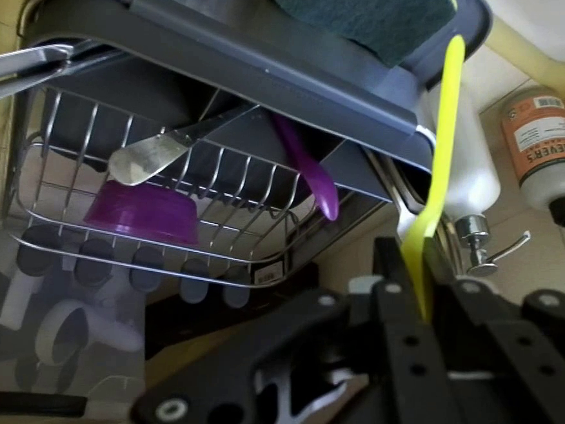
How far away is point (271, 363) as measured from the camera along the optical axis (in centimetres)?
9.8

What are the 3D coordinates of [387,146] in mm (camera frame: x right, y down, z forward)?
(76, -47, 338)

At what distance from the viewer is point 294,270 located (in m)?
0.58

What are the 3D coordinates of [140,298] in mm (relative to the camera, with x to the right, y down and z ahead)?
(-223, 136, 761)

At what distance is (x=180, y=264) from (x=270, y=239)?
128 mm

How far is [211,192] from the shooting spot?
0.57m

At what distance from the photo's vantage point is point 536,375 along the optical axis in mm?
83

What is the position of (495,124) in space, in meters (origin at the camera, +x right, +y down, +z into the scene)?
(0.240, -0.099, 0.521)

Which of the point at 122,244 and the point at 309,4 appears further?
the point at 122,244

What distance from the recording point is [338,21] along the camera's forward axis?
34.8 cm

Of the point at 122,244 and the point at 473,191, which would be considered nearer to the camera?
the point at 473,191

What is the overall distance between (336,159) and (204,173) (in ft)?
0.65

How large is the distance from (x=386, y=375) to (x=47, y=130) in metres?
0.47

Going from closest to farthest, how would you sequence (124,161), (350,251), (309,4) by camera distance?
(124,161) → (309,4) → (350,251)

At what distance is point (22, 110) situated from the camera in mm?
366

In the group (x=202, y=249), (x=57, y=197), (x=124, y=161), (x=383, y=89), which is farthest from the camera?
(x=202, y=249)

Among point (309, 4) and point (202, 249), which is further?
point (202, 249)

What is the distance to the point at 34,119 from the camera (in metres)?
0.48

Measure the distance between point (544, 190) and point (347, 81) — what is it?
25.0 centimetres

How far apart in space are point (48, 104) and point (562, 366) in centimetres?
47.0

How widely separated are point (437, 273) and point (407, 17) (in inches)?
10.39

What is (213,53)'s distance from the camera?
0.29 meters

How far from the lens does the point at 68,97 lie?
17.45 inches
